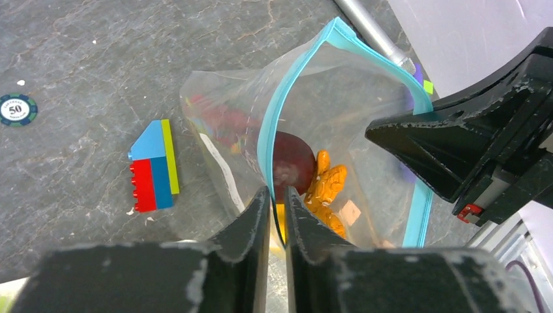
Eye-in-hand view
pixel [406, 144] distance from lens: 199 mm.
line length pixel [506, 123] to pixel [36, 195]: 440 mm.
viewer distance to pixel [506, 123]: 131 mm.
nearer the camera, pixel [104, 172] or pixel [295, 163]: Pixel [295, 163].
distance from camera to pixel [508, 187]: 139 mm.
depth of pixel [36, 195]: 330 mm.
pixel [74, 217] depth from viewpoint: 338 mm.
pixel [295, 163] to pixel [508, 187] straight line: 156 mm.
